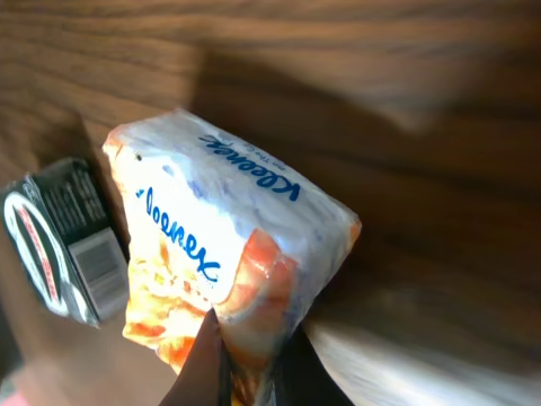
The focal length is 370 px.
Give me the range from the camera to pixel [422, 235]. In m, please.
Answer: Depth: 0.073 meters.
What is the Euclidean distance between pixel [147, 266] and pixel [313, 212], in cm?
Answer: The distance is about 4.2 centimeters.
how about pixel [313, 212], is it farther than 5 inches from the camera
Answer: No.
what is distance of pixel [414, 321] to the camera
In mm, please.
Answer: The camera is 81 millimeters from pixel [414, 321].
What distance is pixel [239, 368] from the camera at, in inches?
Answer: Around 2.9 inches.
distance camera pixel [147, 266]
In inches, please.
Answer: Somewhere near 3.3 inches.
